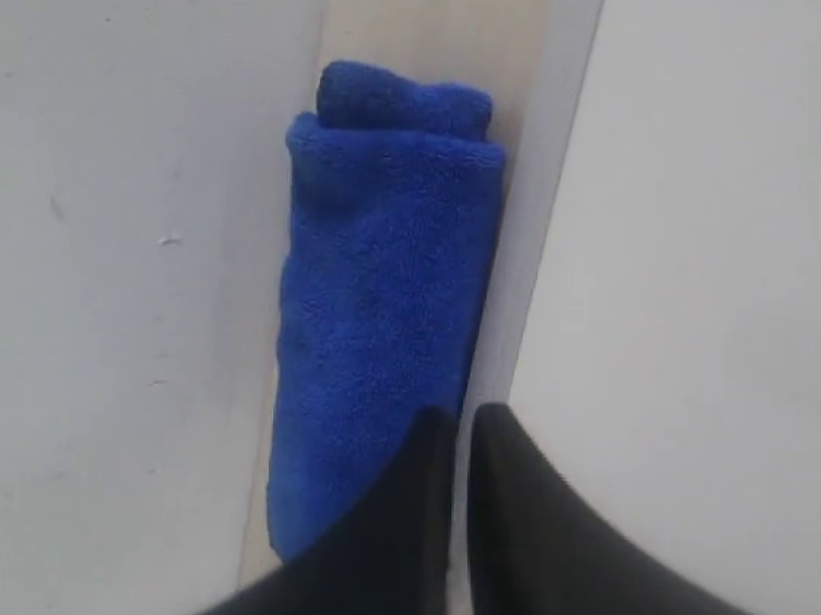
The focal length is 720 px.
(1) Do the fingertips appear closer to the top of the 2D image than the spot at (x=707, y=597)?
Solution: Yes.
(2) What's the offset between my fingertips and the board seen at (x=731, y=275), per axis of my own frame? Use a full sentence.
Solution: The TCP reaches the board after a tool-frame translation of 6.1 cm right, 1.8 cm up and 6.0 cm forward.
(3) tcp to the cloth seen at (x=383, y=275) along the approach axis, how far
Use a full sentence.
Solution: The approach-axis offset between the TCP and the cloth is 9.5 cm.
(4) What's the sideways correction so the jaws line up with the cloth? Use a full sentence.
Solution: Lining my fingers up with the cloth takes a sideways move of 2.5 cm left.
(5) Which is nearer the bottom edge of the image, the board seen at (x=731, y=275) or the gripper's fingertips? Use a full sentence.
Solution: The gripper's fingertips are nearer the bottom of the image than the board seen at (x=731, y=275).
